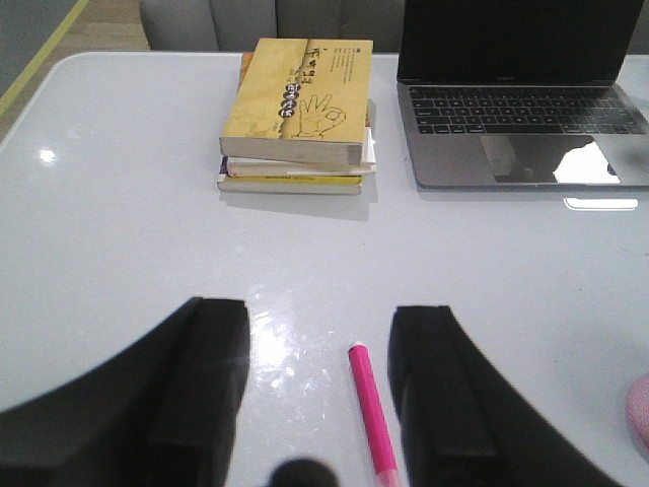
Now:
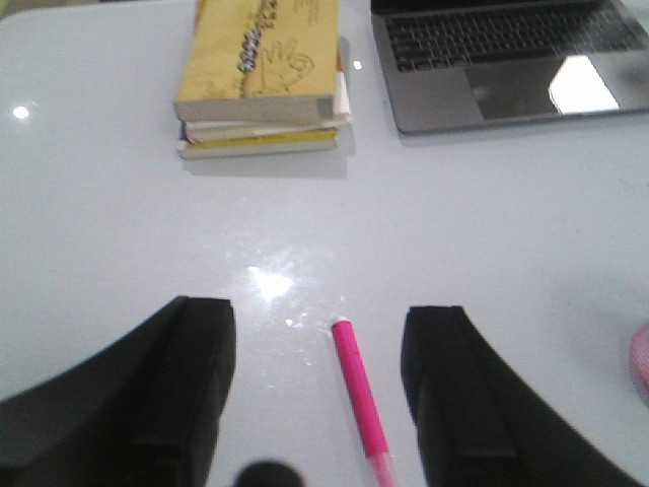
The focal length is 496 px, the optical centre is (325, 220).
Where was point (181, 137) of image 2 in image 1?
[221, 170]
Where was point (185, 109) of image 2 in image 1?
[229, 144]
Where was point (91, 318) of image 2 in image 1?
[123, 324]
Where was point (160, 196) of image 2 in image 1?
[196, 221]
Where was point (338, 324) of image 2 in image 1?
[354, 348]
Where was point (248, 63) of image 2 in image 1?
[288, 110]
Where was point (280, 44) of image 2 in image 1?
[317, 97]
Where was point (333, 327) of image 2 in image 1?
[349, 351]
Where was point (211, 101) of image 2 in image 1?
[253, 141]
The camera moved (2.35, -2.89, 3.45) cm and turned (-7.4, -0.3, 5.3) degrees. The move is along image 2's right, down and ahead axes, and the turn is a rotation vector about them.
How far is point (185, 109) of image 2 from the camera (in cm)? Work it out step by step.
Match in image 1: (229, 144)
Lens distortion: small
Without the rotation = (229, 144) rotated by (7.4, 0.3, -5.3) degrees = (219, 86)
Shift in x = 219 - 185 = 34 px
Pixels from centre = 219 - 325 = -106 px
Depth = (focal length × move right - pixels from centre × move ahead) / shift = (496 × 2.35 - (-106) × 3.45) / 34 = (1165.6 - (-365.7)) / 34 = 1531.3 / 34 = 45.0 cm
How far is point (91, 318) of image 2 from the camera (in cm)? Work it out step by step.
Match in image 1: (123, 324)
Lens distortion: small
Without the rotation = (123, 324) rotated by (7.4, 0.3, -5.3) degrees = (137, 276)
Shift in x = 137 - 91 = 46 px
Pixels from centre = 137 - 325 = -188 px
Depth = (focal length × move right - pixels from centre × move ahead) / shift = (496 × 2.35 - (-188) × 3.45) / 46 = (1165.6 - (-648.6)) / 46 = 1814.2 / 46 = 39.4 cm
